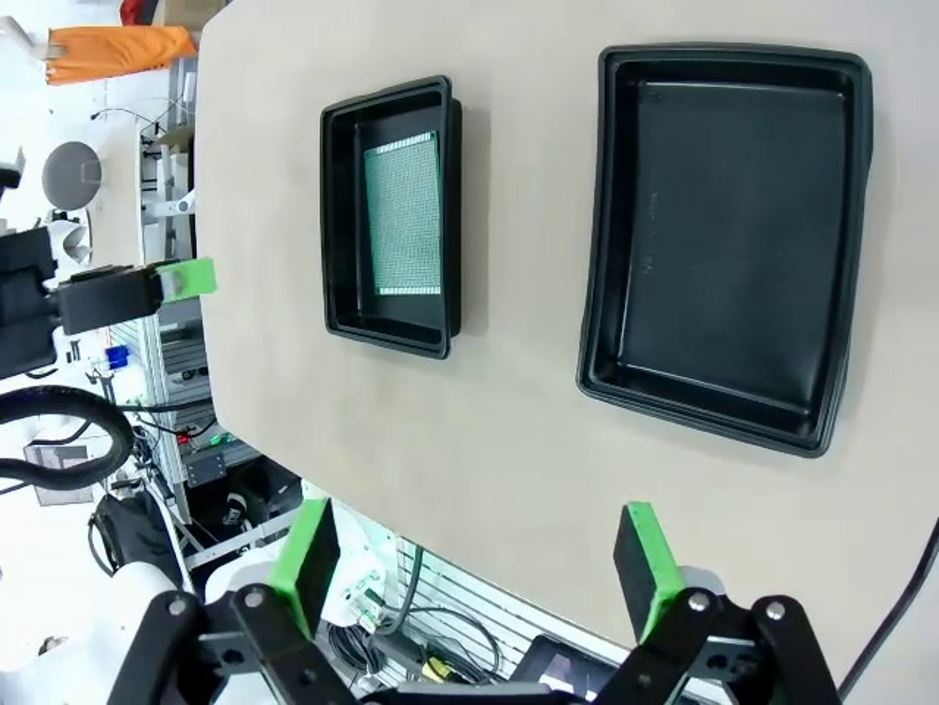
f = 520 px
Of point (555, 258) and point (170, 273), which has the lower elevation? Point (555, 258)
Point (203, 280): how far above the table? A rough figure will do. About 0.16 m
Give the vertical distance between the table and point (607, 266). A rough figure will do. About 0.03 m
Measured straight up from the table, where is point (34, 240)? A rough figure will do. About 0.26 m
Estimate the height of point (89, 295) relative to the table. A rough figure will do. About 0.23 m
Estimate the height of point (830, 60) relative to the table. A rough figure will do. About 0.03 m
